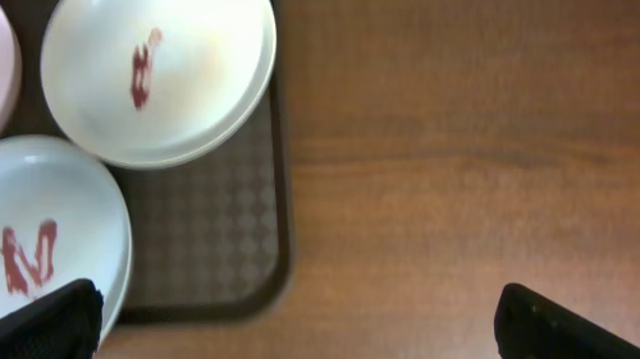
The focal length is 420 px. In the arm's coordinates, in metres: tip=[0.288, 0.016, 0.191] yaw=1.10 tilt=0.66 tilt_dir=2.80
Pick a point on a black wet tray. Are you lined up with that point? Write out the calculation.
Black wet tray: pixel (210, 205)
Where the gripper would land if lowered vertically: (326, 267)
Offset right in the image ≈ -0.085 m
Offset up in the image ≈ 0.043 m
Image right, in the arm's axes = (cos(yaw), sin(yaw)) = (cos(1.10), sin(1.10)) = (0.454, 0.891)
Image up, in the arm's axes = (-sin(yaw), cos(yaw)) = (-0.891, 0.454)
Move = offset right * image right + offset up * image up = -0.085 * (0.454, 0.891) + 0.043 * (-0.891, 0.454) = (-0.077, -0.056) m
New position = tip + move = (0.288, 0.016) + (-0.077, -0.056) = (0.211, -0.040) m
Length of the move = sqrt((-0.077)^2 + (-0.056)^2) = 0.095 m
Lined up (within 0.02 m)? 0.095 >= 0.02, so no
